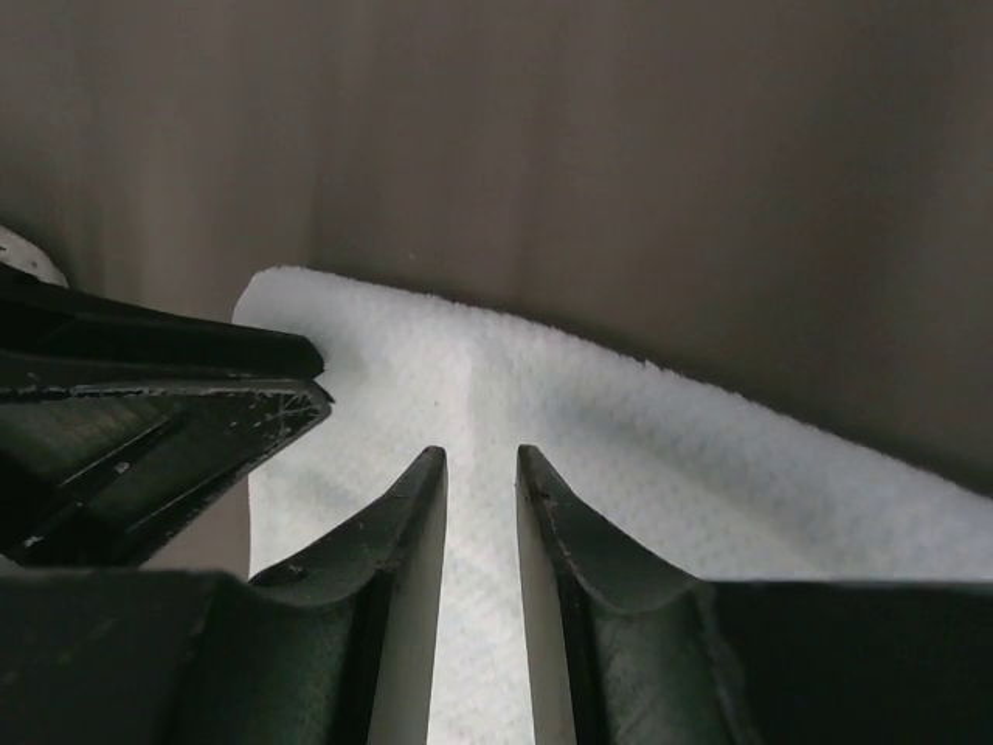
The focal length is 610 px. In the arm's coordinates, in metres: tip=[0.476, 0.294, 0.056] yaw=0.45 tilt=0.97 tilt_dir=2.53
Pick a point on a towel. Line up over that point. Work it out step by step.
Towel: at (730, 488)
Where the gripper would land: (541, 445)
Error right in the image ~ 0.050 m
Error up in the image ~ -0.005 m
Image right, in the arm's axes = (cos(yaw), sin(yaw)) = (cos(0.45), sin(0.45)) = (0.900, 0.435)
Image up, in the arm's axes = (-sin(yaw), cos(yaw)) = (-0.435, 0.900)
Move = error right * image right + error up * image up = 0.050 * (0.900, 0.435) + (-0.005) * (-0.435, 0.900) = (0.047, 0.017) m
New position = tip + move = (0.476, 0.294) + (0.047, 0.017) = (0.523, 0.311) m
Distance to move = sqrt(0.047**2 + 0.017**2) = 0.050 m
Lined up before the move (within 0.02 m)? 0.050 >= 0.02, so no
